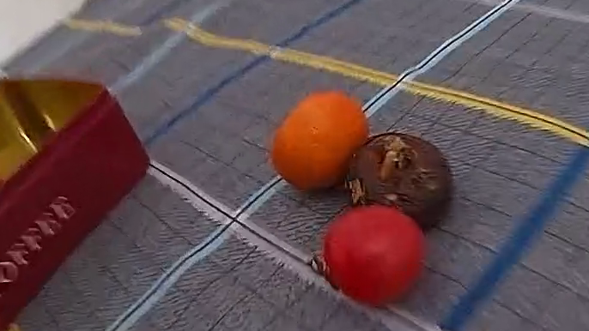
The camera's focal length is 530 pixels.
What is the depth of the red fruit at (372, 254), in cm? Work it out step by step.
True size ≈ 3.0 cm
Endpoints: (366, 303), (380, 205)
Size in pixels = √((380 - 366)² + (303 - 205)²) = 99 px
Depth = focal length × true size / size in pixels = 530 × 3.0 / 99 = 16.1 cm
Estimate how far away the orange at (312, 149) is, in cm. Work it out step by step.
True size ≈ 4.0 cm
Endpoints: (292, 186), (344, 94)
Size in pixels = √((344 - 292)² + (186 - 94)²) = 106 px
Depth = focal length × true size / size in pixels = 530 × 4.0 / 106 = 20.0 cm
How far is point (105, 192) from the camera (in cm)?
23.4
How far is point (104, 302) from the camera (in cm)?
19.7
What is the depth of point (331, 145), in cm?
19.2
